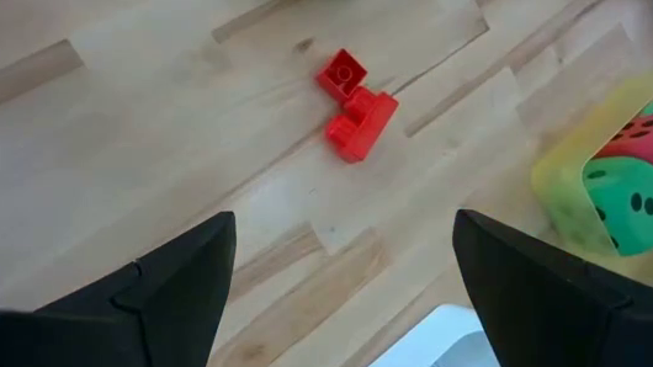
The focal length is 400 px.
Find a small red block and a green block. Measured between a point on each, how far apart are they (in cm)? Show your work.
Small red block: at (340, 76), depth ≈ 35.3 cm
Green block: at (631, 191), depth ≈ 38.2 cm
Offset in the image plane ≈ 30.2 cm
Depth offset = 38.2 − 35.3 = 2.9 cm
Straight-line distance = √(offset in the image plane² + depth offset²) = √(30.2² + 2.9²) = 30.3 cm
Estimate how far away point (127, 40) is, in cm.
30.7
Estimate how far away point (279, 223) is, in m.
0.343
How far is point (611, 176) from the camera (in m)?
0.397
